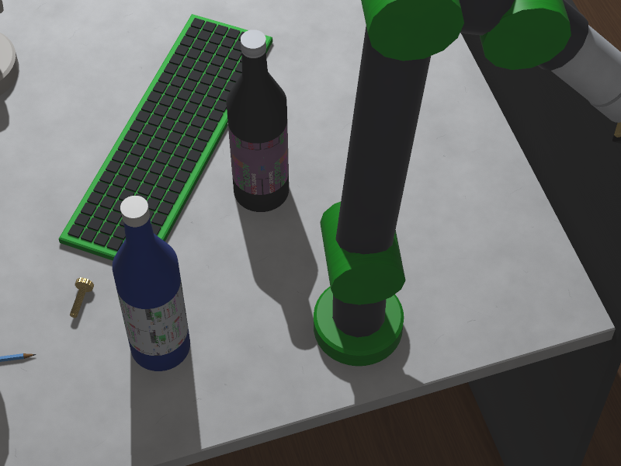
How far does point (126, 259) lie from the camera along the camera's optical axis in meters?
1.514

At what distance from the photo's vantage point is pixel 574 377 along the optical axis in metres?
1.915

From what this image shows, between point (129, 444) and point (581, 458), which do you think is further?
point (581, 458)

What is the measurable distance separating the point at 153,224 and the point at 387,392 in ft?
1.274

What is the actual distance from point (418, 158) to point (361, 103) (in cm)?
55.4

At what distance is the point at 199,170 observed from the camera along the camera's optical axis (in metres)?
1.846

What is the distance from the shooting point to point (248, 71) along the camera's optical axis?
1622mm

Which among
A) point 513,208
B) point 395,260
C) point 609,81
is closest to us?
point 609,81

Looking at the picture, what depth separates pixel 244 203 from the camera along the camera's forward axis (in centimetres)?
181.8

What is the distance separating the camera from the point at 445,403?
8.078 ft

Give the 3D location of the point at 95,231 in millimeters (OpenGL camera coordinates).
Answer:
(-286, 3, -1788)

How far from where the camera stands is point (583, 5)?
3.022m

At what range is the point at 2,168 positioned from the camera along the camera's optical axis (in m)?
1.865

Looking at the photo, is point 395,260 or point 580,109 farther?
point 580,109

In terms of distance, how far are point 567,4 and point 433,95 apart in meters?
0.614

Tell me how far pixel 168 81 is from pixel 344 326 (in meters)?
0.492

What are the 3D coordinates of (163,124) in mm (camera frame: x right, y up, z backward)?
(-206, 152, -1886)

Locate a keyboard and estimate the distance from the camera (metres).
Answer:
[164, 138], 1.872 metres
